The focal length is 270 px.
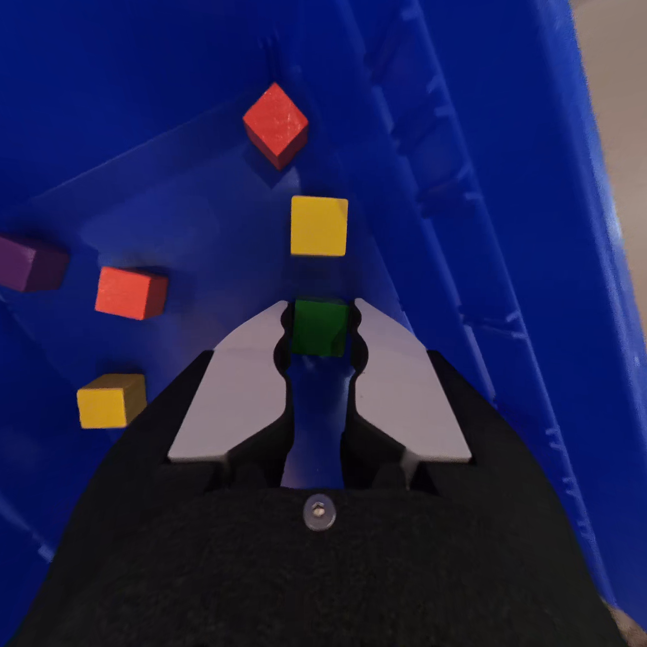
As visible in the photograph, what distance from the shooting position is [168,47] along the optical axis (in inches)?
3.75

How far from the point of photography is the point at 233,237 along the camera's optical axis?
0.142m

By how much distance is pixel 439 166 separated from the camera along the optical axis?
0.274 feet

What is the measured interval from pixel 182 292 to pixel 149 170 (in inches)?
2.36

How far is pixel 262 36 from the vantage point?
109 mm

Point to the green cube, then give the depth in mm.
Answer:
(319, 327), 126 mm

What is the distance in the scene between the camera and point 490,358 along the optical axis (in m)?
0.109

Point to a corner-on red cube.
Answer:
(276,122)

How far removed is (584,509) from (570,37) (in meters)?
0.142

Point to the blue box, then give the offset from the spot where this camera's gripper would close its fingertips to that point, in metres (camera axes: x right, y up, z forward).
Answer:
(455, 245), offset (0.047, 0.018, -0.049)

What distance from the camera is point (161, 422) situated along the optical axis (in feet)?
0.227

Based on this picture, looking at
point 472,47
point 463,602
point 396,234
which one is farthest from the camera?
point 396,234

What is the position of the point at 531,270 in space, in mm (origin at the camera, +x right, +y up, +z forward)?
(57, 14, 74)

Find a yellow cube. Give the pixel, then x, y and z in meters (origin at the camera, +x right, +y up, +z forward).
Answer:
[318, 225], at (-0.002, 0.044, 0.122)

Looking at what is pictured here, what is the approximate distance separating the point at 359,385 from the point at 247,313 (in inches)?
3.58

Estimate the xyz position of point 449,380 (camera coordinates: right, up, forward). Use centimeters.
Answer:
(3.8, -1.7, 8.2)

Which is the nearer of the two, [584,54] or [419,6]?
[419,6]

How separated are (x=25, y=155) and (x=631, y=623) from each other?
629mm

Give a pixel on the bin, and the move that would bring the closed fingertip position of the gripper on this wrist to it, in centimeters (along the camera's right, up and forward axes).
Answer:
[455, 175], offset (4.0, 3.4, -6.4)

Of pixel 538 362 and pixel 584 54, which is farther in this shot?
pixel 584 54

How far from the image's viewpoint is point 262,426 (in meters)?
0.068

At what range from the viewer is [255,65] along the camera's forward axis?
0.120 metres
